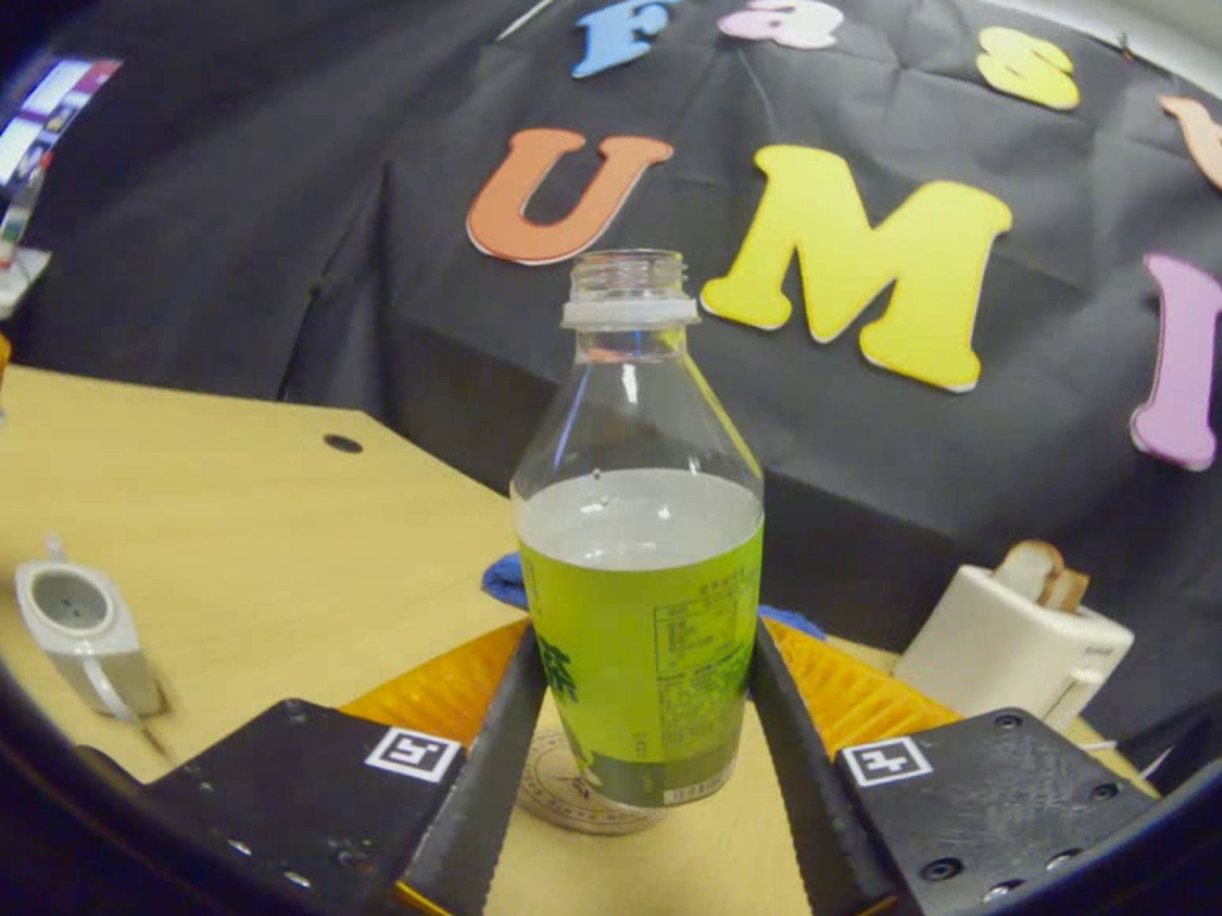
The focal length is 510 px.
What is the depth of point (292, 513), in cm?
36.2
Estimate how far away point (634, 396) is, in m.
0.112
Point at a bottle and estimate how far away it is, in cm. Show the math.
Position in the image: (637, 473)
Opposite edges: (517, 528), (762, 528)
Span in the image = 762 - 517 = 245 px
Real span ≈ 5.6 cm
Depth = focal length * real span / span in the image = 510 * 5.6 / 245 = 11.7 cm
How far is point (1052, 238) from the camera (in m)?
0.497
